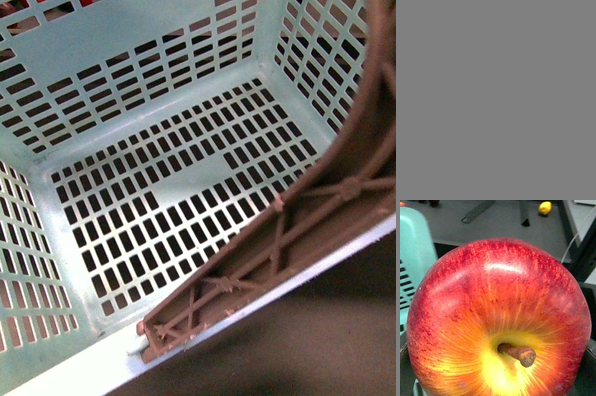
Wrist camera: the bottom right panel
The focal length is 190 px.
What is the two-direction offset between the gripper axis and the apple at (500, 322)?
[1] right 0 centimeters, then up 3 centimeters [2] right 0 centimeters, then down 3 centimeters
[1]
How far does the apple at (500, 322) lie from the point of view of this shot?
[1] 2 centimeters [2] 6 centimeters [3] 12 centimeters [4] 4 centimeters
[2]
